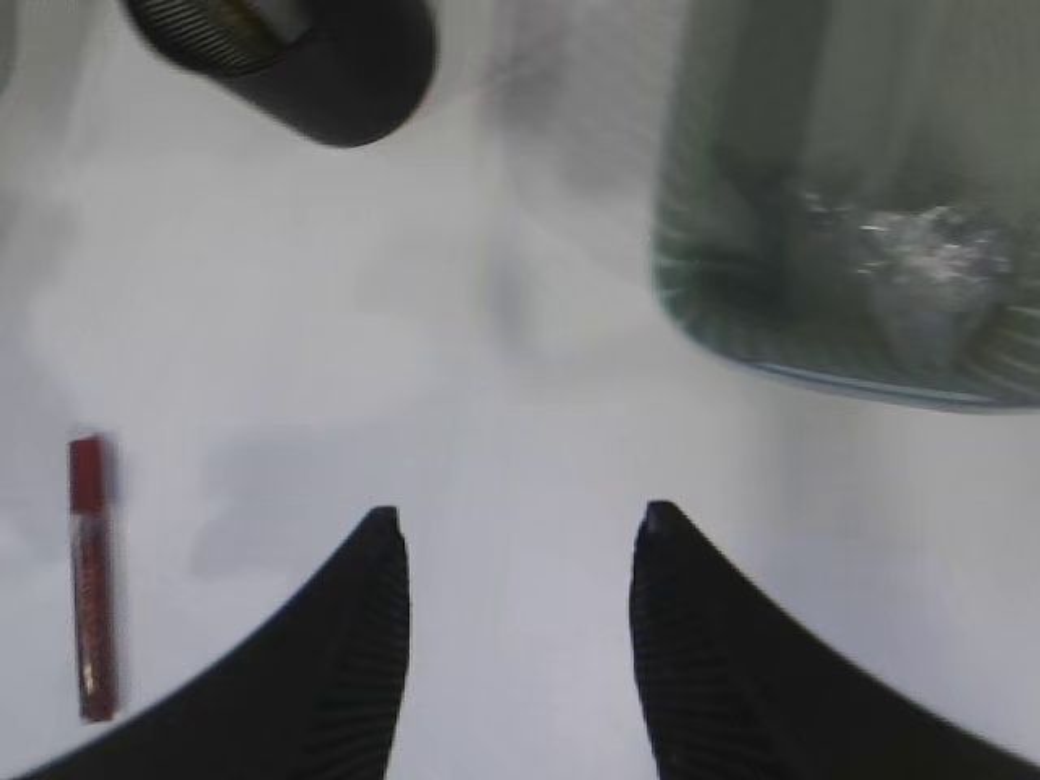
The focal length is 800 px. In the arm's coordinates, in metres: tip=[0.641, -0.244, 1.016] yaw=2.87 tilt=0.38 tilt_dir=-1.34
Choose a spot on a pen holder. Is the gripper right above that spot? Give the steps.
Pen holder: pixel (327, 56)
Where the gripper would land: (603, 371)
Offset right in the picture ≈ -0.090 m
Offset up in the picture ≈ 0.113 m
Picture right, in the arm's axes = (cos(yaw), sin(yaw)) = (cos(2.87), sin(2.87)) = (-0.963, 0.268)
Picture up, in the arm's axes = (-sin(yaw), cos(yaw)) = (-0.268, -0.963)
Move = offset right · picture right + offset up · picture up = -0.090 · (-0.963, 0.268) + 0.113 · (-0.268, -0.963) = (0.056, -0.133) m
Goal = tip + move = (0.641, -0.244) + (0.056, -0.133) = (0.697, -0.377) m
Distance to move = √(0.056² + (-0.133)²) = 0.144 m
Lined up (within 0.02 m)? 0.144 ≥ 0.02, so no
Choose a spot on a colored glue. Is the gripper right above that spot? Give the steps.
Colored glue: pixel (91, 576)
Where the gripper would land: (603, 371)
Offset right in the picture ≈ -0.233 m
Offset up in the picture ≈ -0.097 m
Picture right, in the arm's axes = (cos(yaw), sin(yaw)) = (cos(2.87), sin(2.87)) = (-0.963, 0.268)
Picture up, in the arm's axes = (-sin(yaw), cos(yaw)) = (-0.268, -0.963)
Move = offset right · picture right + offset up · picture up = -0.233 · (-0.963, 0.268) + (-0.097) · (-0.268, -0.963) = (0.250, 0.031) m
Goal = tip + move = (0.641, -0.244) + (0.250, 0.031) = (0.891, -0.213) m
Distance to move = √(0.250² + 0.031²) = 0.252 m
Lined up (within 0.02 m)? 0.252 ≥ 0.02, so no
